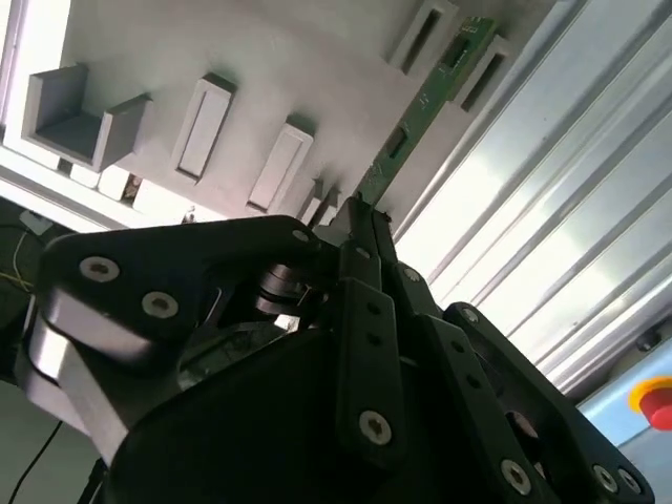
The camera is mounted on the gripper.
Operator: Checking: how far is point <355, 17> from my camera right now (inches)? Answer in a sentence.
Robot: The distance from the camera to point <355, 17> is 8.0 inches.
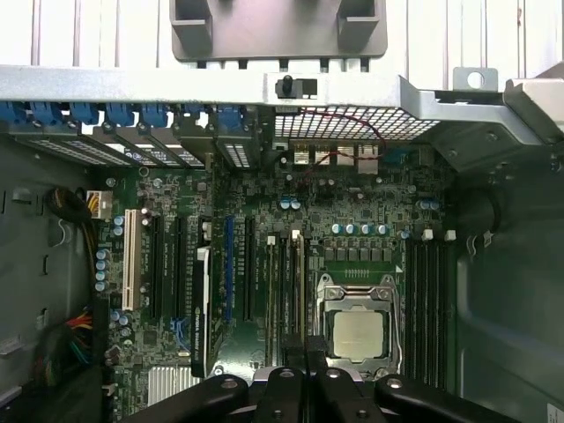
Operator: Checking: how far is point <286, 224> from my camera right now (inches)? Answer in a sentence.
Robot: The distance from the camera to point <286, 224> is 12.3 inches.
